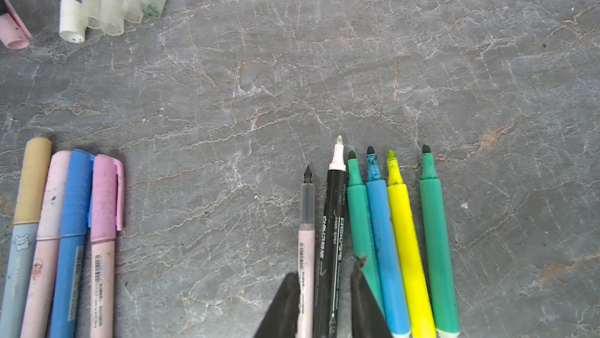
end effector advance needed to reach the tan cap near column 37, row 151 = 9.9 cm
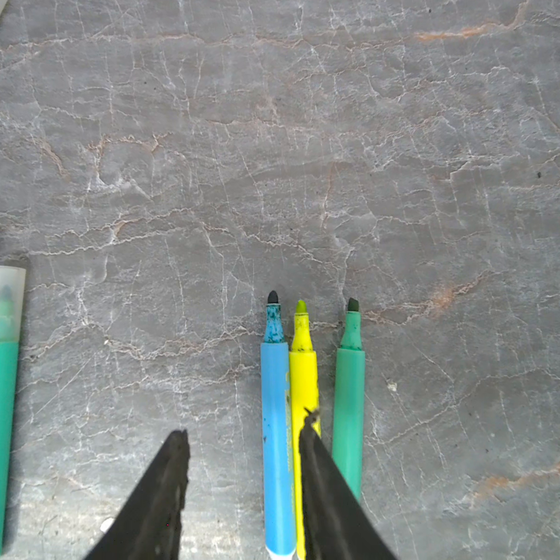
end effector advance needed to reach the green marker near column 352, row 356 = 6.7 cm
